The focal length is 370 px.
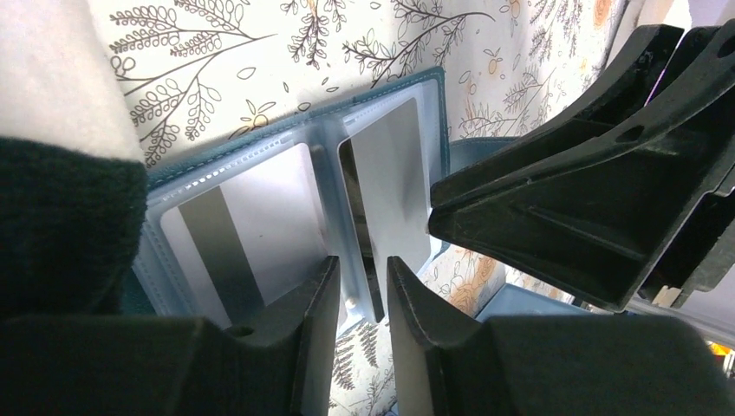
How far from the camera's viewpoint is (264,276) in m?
0.127

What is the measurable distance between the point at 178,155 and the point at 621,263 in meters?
0.157

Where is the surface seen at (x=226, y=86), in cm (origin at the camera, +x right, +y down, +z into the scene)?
(-4.3, -3.8, 11.1)

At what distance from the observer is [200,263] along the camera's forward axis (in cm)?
10.9

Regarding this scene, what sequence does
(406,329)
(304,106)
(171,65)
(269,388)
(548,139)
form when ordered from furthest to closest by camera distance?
(548,139) > (304,106) > (171,65) > (406,329) > (269,388)

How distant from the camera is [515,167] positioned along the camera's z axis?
0.169 m

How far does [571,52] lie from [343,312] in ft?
0.880

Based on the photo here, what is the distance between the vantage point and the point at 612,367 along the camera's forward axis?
0.032 meters

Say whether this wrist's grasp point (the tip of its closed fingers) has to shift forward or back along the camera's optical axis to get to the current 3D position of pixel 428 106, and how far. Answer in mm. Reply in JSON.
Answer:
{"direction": "forward", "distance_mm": 23}

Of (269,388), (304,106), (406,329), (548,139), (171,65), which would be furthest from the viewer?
(548,139)

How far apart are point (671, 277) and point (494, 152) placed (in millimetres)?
84

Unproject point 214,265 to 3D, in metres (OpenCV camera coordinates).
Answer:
(-0.047, 0.016, 0.112)

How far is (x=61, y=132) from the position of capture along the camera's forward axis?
0.076m

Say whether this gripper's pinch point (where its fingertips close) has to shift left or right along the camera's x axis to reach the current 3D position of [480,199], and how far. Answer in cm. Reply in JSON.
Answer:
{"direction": "right", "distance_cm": 4.6}

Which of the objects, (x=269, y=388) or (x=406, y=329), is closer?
(x=269, y=388)

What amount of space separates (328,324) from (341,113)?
0.075m

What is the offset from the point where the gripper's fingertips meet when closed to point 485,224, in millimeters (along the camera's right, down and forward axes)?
(50, -13, 3)

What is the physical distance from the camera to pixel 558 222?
0.465 feet

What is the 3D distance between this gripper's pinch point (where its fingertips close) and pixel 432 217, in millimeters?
34

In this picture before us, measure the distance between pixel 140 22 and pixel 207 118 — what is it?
0.091 feet

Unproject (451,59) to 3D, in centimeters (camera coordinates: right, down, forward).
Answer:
(4.0, -7.5, 18.4)

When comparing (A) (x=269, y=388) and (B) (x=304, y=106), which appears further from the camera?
(B) (x=304, y=106)

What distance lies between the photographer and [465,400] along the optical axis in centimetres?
4.5

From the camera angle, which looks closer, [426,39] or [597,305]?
[597,305]

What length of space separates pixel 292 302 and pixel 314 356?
0.066 feet

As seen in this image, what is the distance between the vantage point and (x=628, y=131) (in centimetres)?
12.5

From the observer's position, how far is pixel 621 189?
13.3cm
